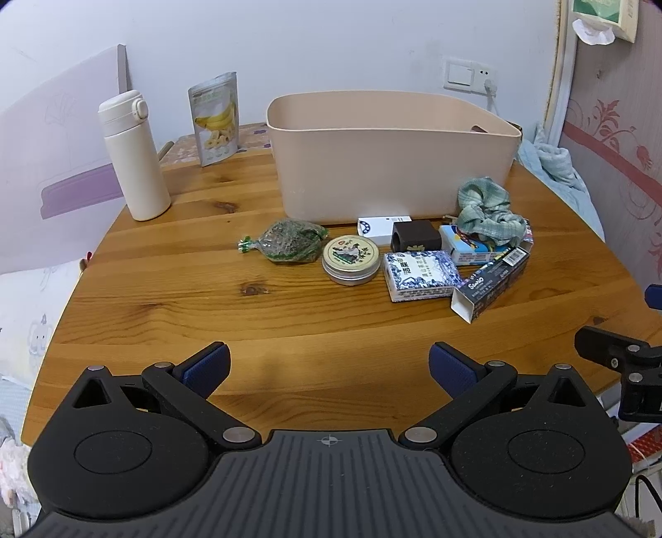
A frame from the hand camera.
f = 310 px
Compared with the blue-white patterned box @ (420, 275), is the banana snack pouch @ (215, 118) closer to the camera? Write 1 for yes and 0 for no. 0
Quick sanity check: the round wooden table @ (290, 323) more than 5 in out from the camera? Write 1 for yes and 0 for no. 1
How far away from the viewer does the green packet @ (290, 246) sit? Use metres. The green packet @ (290, 246) appears at a camera distance of 0.284 m.
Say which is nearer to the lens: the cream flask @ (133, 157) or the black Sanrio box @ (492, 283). Between the cream flask @ (133, 157) and the black Sanrio box @ (492, 283), the one that comes first in depth is the black Sanrio box.
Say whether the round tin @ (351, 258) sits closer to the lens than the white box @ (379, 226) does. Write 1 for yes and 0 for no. 1
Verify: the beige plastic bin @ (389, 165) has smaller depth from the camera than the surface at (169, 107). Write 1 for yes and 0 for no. 1
